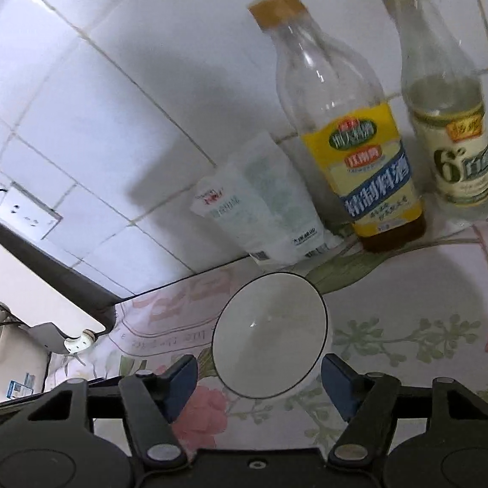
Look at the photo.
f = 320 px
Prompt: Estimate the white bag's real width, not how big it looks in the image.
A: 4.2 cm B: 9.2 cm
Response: B

